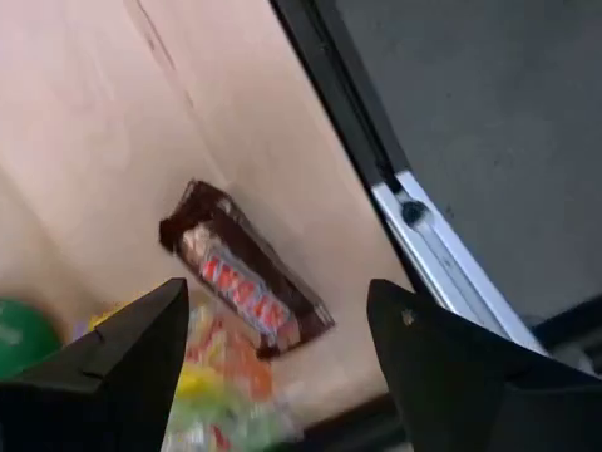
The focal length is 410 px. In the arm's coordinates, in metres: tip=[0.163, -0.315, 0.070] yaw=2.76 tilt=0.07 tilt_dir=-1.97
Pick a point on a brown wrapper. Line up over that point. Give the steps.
Brown wrapper: at (208, 234)
Going straight down, the gripper lands at: (268, 221)
Gap right in the picture ≈ -0.027 m
Gap up in the picture ≈ -0.003 m
Picture right, in the arm's axes = (cos(yaw), sin(yaw)) = (cos(2.76), sin(2.76)) = (-0.928, 0.372)
Picture up, in the arm's axes = (-sin(yaw), cos(yaw)) = (-0.372, -0.928)
Move = gap right × picture right + gap up × picture up = -0.027 × (-0.928, 0.372) + (-0.003) × (-0.372, -0.928) = (0.026, -0.007) m
Target = tip + move = (0.163, -0.315) + (0.026, -0.007) = (0.189, -0.322) m
Length of the move = √(0.026² + (-0.007)²) = 0.027 m
Lined up already (within 0.02 m)? 0.027 ≥ 0.02, so no
